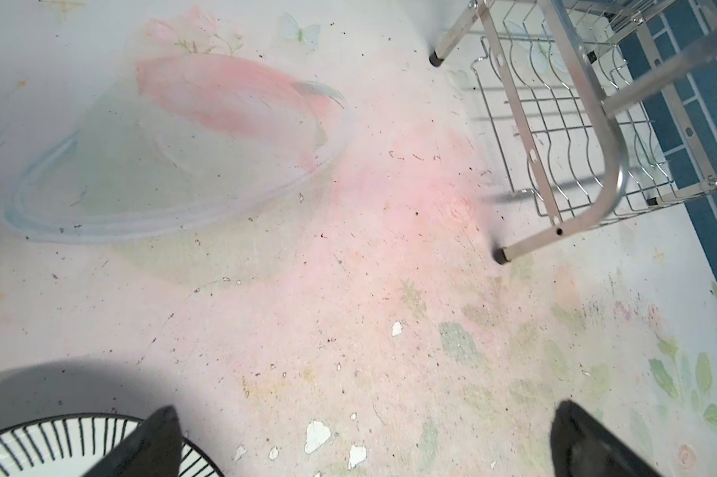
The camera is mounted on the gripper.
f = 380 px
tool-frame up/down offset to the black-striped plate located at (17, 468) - 130 mm down
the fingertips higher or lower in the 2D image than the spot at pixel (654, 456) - higher
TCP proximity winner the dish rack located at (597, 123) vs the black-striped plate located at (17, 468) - the black-striped plate
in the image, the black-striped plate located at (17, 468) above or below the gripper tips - below
